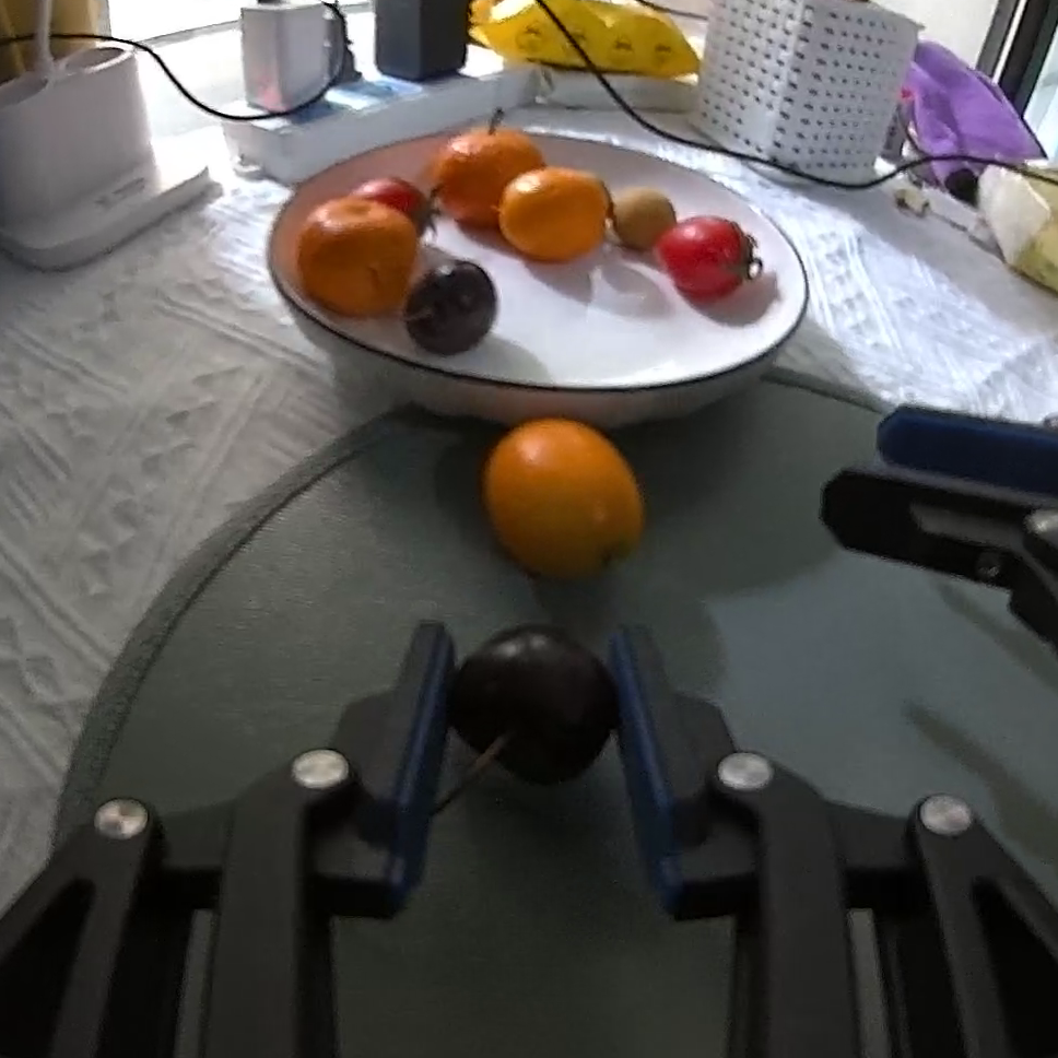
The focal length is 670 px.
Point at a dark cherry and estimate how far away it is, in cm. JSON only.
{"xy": [532, 704], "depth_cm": 10.6}
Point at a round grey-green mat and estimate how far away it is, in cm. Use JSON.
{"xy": [550, 976], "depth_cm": 9.7}
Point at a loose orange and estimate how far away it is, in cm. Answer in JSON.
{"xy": [562, 496], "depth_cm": 13.5}
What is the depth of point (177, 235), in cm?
24.2
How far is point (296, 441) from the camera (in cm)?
17.7
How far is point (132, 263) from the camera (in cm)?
22.6
